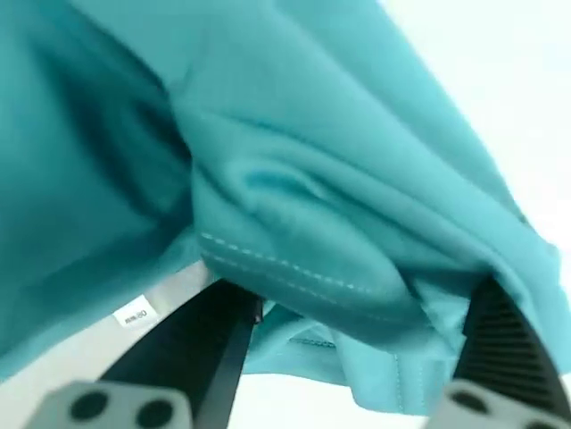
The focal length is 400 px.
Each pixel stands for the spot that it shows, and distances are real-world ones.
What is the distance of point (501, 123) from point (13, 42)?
0.175 metres

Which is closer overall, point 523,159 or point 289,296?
point 289,296

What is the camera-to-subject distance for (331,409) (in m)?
0.170

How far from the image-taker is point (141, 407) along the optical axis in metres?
0.071

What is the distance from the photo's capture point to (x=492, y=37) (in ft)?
0.519

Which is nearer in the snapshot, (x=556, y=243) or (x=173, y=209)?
(x=173, y=209)

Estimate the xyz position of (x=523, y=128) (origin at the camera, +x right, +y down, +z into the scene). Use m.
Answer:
(0.094, -0.036, 0.166)

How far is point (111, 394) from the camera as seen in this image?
0.073 meters

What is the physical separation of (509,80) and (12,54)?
6.93 inches

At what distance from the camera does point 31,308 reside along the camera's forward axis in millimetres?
132

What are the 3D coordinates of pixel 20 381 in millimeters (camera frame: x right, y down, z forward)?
(-101, 61, 148)

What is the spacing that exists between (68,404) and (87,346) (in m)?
0.089

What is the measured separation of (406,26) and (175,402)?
5.72 inches

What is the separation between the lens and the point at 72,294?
0.442ft

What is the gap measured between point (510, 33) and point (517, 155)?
0.158 ft

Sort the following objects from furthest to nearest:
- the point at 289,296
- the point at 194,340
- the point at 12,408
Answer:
the point at 12,408
the point at 289,296
the point at 194,340

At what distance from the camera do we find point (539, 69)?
164 mm

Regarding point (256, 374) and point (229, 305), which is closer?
point (229, 305)

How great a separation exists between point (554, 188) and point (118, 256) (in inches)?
6.97

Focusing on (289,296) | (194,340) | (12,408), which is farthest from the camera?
(12,408)

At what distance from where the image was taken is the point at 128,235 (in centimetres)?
13.9

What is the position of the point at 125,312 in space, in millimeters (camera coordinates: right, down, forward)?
(-63, 36, 149)

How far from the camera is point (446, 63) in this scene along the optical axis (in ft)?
0.514
